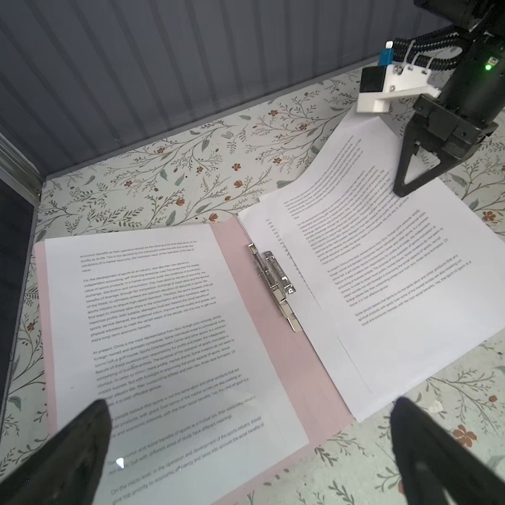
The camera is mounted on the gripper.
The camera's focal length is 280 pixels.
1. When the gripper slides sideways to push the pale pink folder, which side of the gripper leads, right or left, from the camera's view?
right
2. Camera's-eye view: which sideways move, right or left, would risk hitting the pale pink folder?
right
